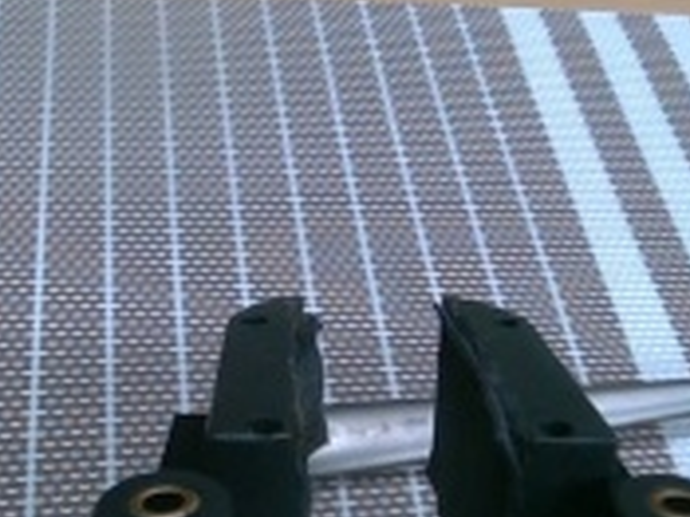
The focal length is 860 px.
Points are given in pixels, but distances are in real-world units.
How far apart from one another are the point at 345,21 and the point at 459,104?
0.037 metres

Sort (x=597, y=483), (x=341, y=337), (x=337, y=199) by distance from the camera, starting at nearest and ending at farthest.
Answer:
(x=597, y=483), (x=341, y=337), (x=337, y=199)

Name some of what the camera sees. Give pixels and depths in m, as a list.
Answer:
- striped placemat (104, 222): 0.167 m

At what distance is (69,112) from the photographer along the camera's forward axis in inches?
7.24

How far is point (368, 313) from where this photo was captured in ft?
0.546

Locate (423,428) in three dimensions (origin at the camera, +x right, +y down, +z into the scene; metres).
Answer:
(0.014, 0.030, 0.150)

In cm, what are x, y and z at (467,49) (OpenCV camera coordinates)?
(3.0, -5.2, 22.3)

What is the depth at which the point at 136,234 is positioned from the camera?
0.548 ft

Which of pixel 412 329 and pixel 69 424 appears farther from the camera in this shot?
pixel 412 329

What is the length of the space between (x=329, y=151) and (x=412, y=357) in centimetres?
5.4

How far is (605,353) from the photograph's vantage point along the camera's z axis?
172mm

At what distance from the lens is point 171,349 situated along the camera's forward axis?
0.502 feet

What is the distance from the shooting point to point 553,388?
0.083m

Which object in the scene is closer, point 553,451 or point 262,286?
point 553,451

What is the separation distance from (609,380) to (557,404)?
94mm

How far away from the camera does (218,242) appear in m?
0.170

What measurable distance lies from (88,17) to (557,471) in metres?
0.170

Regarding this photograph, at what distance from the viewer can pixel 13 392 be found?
14.2cm
